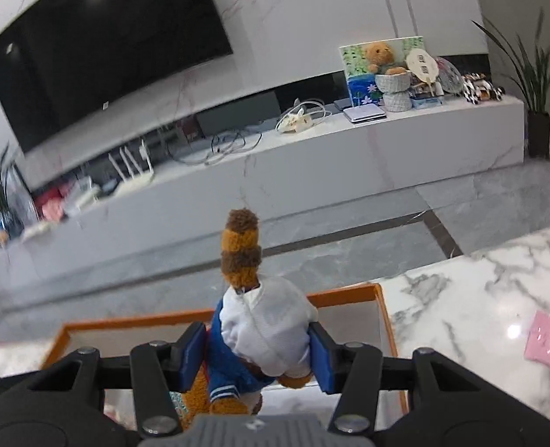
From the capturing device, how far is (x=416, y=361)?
0.08 metres

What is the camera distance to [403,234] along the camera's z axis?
1057 mm

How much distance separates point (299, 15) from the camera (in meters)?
1.16

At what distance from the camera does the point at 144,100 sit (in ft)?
4.38

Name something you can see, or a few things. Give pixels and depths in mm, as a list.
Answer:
- plush toy (262, 333): 112 mm

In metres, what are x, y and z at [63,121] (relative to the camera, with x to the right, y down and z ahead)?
(-0.977, -0.504, 1.253)

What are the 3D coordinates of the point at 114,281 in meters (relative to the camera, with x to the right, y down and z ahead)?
(-0.717, 0.251, 1.323)

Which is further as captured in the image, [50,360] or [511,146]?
[511,146]

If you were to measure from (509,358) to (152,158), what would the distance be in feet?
4.91

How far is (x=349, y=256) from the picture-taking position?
3.429 ft

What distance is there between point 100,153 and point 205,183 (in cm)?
64.9

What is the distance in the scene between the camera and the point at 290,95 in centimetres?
140.1

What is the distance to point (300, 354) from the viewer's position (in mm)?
114

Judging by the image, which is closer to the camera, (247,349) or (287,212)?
(247,349)

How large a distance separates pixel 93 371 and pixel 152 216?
1.37 meters

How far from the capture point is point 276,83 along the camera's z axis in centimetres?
132.5

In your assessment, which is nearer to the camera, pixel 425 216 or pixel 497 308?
pixel 497 308

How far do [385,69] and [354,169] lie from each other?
454 mm
